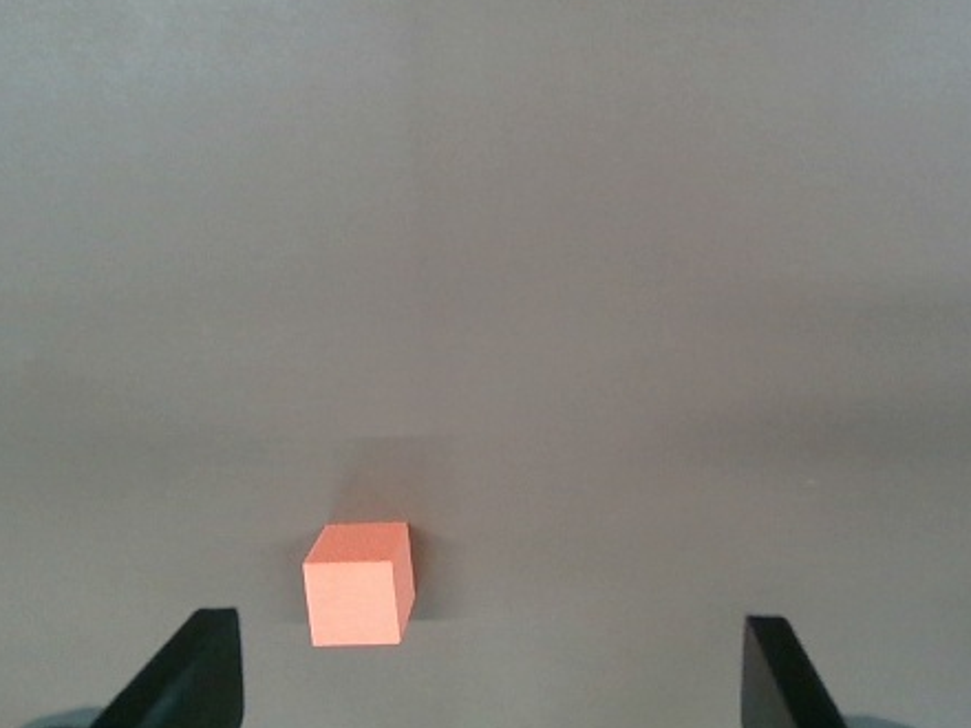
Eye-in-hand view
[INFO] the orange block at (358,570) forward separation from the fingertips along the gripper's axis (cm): 38.9
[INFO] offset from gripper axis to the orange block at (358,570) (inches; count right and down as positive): -4.6, 6.0
